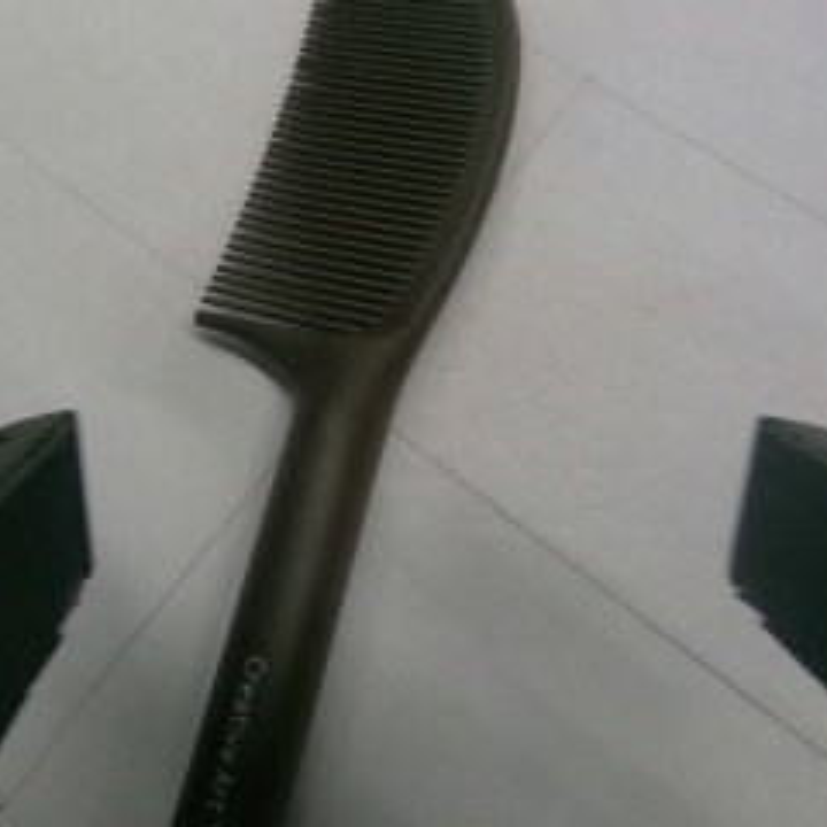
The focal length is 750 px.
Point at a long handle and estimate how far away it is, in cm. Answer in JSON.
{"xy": [284, 628], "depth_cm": 13.5}
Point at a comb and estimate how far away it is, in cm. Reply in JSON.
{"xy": [360, 222], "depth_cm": 16.0}
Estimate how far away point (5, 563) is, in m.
0.074
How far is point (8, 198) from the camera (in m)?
0.175
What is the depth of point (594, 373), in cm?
15.6
